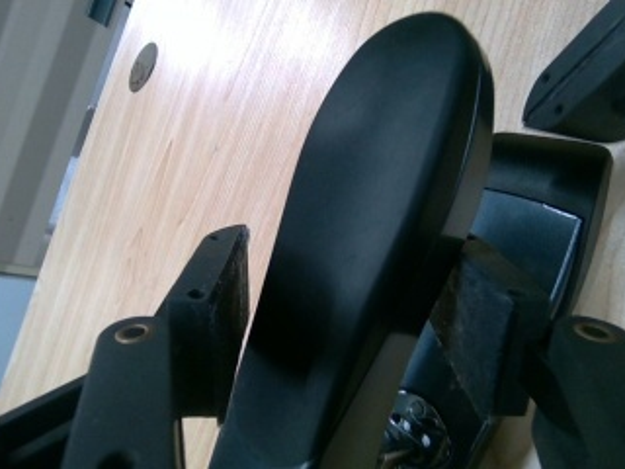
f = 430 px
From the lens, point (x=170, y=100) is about 34.0 cm away.
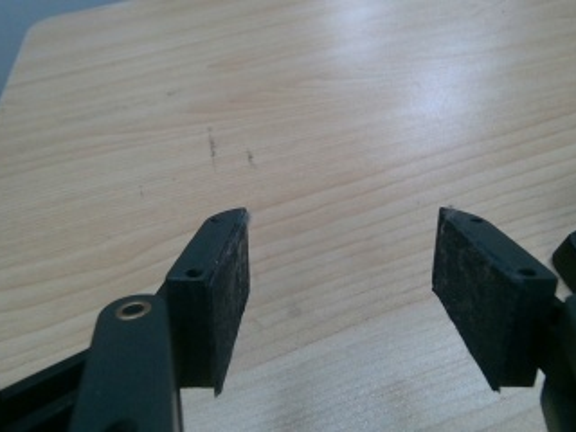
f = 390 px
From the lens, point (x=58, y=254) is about 20.1 cm away.
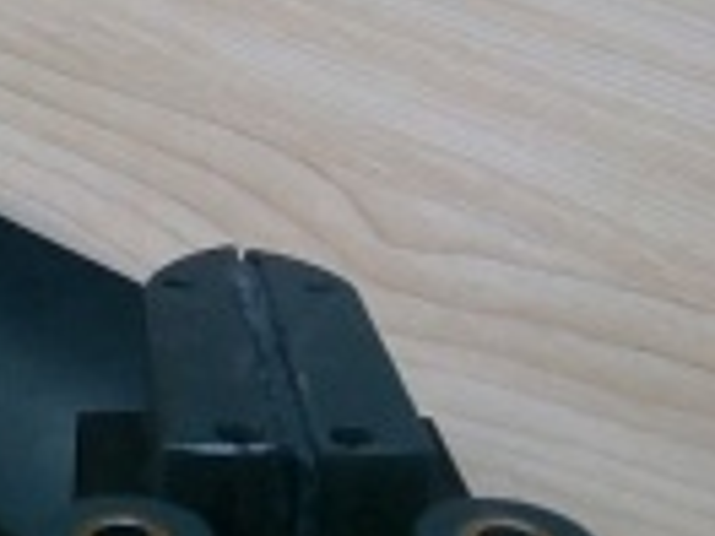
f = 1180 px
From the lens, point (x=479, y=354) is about 21.9 cm away.
